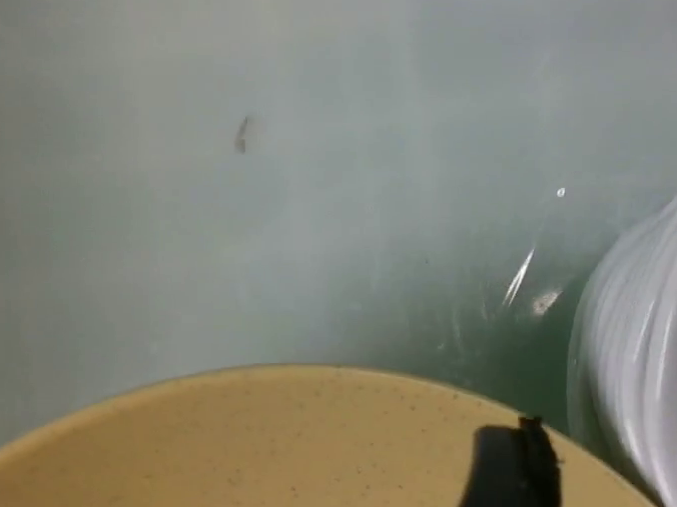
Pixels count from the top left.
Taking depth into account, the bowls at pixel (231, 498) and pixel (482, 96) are 18 cm apart.
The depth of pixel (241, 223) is 32 cm.
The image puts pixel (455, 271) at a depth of 32 cm.
